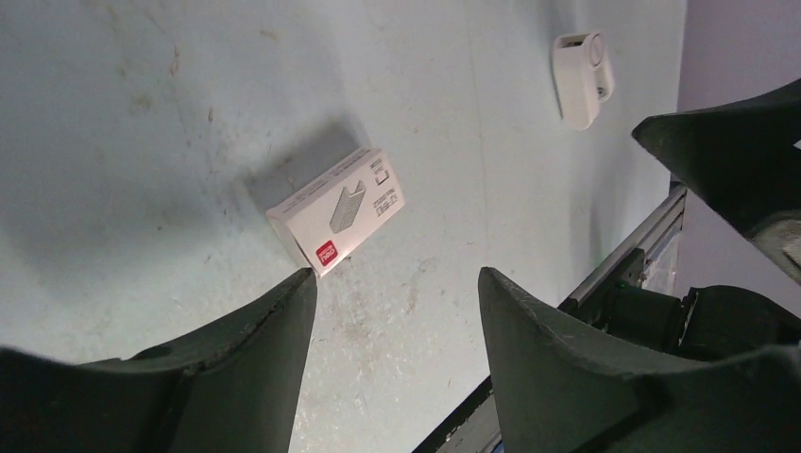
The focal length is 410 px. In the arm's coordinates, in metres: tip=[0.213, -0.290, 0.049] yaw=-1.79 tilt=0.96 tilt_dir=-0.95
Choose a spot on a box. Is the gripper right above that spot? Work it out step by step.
Box: at (337, 209)
Spot straight below the gripper: (346, 257)
Error right in the image ~ -0.004 m
Error up in the image ~ 0.022 m
Image right, in the arm's axes = (cos(yaw), sin(yaw)) = (cos(-1.79), sin(-1.79)) = (-0.217, -0.976)
Image up, in the arm's axes = (-sin(yaw), cos(yaw)) = (0.976, -0.217)
Move = error right * image right + error up * image up = -0.004 * (-0.217, -0.976) + 0.022 * (0.976, -0.217) = (0.022, -0.001) m
Target = tip + move = (0.213, -0.290) + (0.022, -0.001) = (0.235, -0.291) m
Length of the move = sqrt(0.022**2 + (-0.001)**2) = 0.022 m
Lined up (within 0.02 m)? 0.022 >= 0.02, so no
